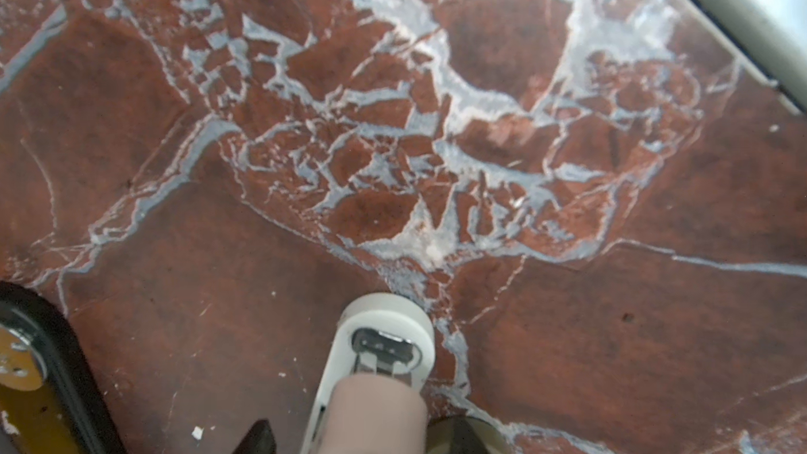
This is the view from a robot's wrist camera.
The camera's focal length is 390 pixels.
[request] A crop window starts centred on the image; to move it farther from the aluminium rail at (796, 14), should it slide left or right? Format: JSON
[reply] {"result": "left"}
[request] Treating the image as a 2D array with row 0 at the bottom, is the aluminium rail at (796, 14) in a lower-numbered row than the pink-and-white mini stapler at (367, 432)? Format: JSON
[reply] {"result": "no"}
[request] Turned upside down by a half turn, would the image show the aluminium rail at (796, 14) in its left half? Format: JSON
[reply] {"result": "yes"}
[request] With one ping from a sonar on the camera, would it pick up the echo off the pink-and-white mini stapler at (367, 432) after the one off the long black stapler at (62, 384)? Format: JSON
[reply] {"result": "no"}
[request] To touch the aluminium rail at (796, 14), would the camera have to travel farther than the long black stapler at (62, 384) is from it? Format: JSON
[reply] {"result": "no"}
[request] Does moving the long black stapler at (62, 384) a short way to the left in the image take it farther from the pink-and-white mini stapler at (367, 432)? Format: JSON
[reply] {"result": "yes"}
